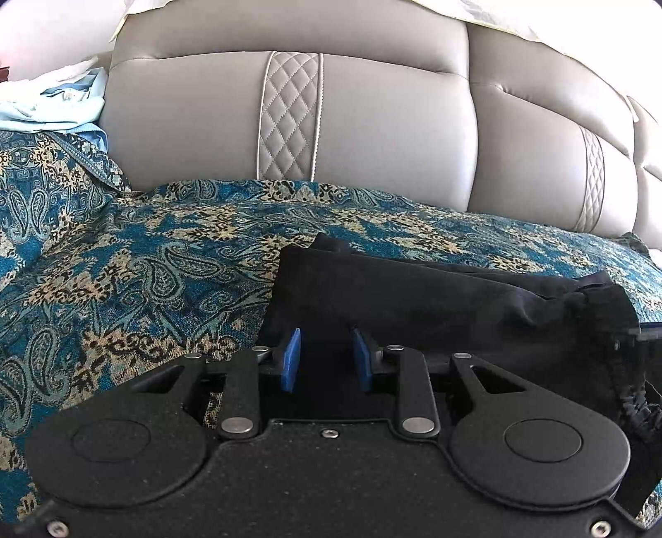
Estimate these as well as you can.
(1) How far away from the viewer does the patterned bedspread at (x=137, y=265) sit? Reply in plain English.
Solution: Roughly 23.0 centimetres from the viewpoint.
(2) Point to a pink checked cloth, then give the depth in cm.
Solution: I can't spot any pink checked cloth.
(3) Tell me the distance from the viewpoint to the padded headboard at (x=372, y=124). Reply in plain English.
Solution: Depth: 43.1 centimetres.
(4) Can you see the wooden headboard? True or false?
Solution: False
